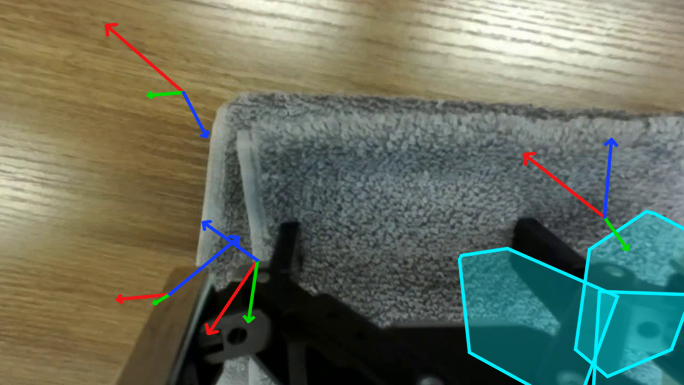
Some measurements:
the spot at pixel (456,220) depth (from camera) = 6.2in
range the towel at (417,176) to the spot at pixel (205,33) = 4.0in
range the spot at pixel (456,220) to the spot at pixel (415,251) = 0.8in
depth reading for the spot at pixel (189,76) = 6.2in
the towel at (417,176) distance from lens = 6.1in
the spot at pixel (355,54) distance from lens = 6.1in
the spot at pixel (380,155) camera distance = 6.0in
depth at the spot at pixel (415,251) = 6.3in
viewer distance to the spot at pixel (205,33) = 6.1in
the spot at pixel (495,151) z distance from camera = 6.0in
